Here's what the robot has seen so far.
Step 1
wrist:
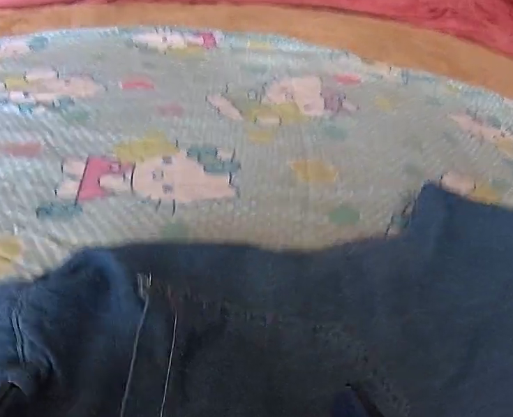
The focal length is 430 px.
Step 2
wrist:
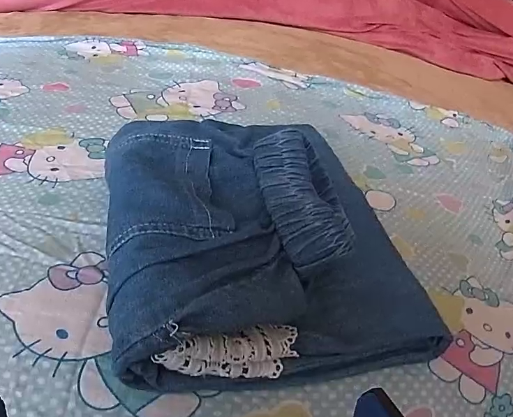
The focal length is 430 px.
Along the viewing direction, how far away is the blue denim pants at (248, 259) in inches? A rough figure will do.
8
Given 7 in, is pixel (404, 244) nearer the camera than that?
No
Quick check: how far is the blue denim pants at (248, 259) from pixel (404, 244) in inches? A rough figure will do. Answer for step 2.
7
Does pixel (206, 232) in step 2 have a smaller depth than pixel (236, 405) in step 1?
No
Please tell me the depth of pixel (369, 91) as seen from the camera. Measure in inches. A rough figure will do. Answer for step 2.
22
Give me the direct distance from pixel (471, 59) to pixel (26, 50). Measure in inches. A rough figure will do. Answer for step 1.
27
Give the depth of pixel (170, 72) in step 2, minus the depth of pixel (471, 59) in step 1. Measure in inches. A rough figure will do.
-7
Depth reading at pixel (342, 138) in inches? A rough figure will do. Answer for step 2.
18
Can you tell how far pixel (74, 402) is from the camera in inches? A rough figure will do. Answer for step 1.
5
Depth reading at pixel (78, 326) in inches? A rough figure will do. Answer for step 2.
8
